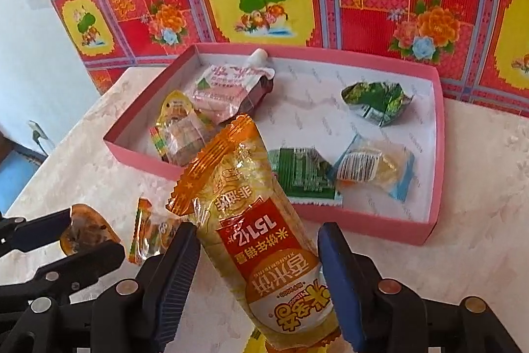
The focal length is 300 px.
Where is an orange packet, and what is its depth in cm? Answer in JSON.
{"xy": [253, 237], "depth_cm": 10.8}
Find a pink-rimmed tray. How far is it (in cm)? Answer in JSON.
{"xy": [304, 113], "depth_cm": 27.1}
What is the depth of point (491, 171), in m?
0.194
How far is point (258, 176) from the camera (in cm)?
11.5
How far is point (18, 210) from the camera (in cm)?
25.0
